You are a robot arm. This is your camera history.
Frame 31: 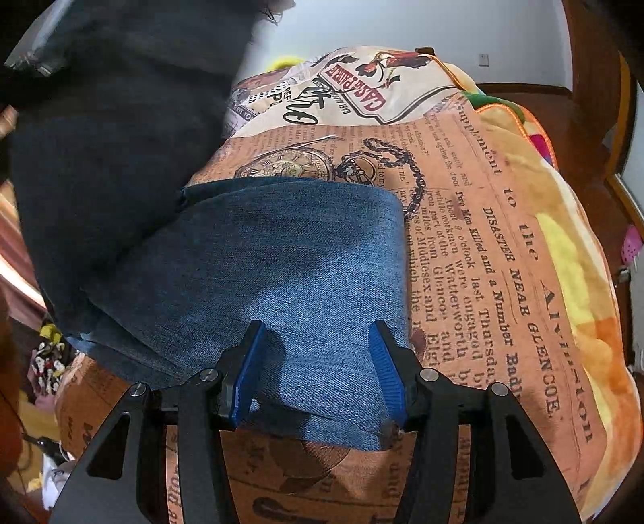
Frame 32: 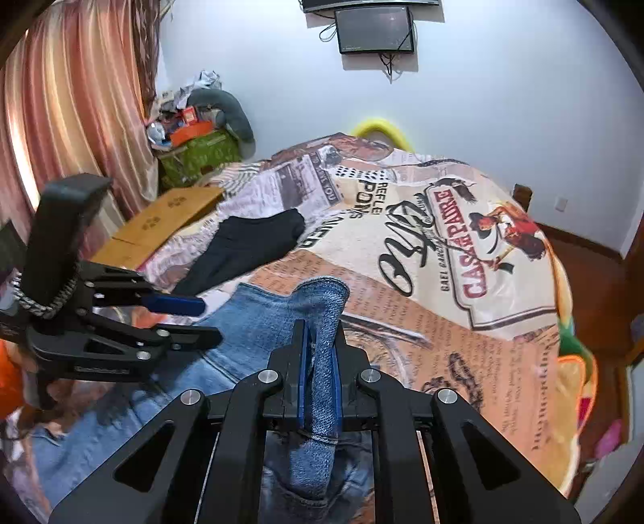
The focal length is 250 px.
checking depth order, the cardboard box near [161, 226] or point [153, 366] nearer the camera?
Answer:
point [153, 366]
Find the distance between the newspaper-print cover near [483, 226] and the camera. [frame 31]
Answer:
17.3 centimetres
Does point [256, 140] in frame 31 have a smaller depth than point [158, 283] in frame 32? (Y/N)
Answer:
Y
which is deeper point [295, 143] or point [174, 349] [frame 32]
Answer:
point [295, 143]
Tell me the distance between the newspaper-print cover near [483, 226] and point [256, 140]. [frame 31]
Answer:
33.2 centimetres
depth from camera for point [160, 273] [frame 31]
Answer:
15.0 centimetres
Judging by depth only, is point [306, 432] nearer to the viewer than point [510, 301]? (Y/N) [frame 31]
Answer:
Y
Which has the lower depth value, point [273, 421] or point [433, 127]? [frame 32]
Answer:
point [273, 421]
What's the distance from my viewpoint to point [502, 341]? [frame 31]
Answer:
11.0 centimetres
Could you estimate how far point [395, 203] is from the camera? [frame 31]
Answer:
17.7 centimetres
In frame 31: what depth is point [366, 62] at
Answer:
37.8 centimetres
